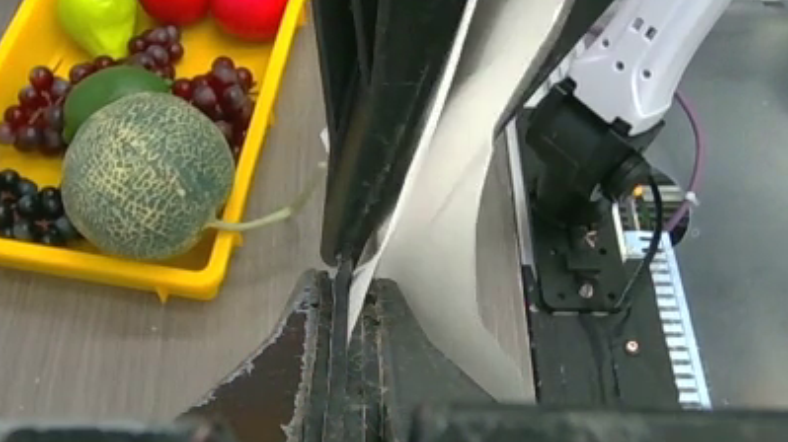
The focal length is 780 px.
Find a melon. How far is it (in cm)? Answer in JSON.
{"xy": [149, 166], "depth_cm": 50.4}
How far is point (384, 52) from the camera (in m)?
0.14
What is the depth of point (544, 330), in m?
0.60
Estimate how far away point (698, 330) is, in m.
0.61
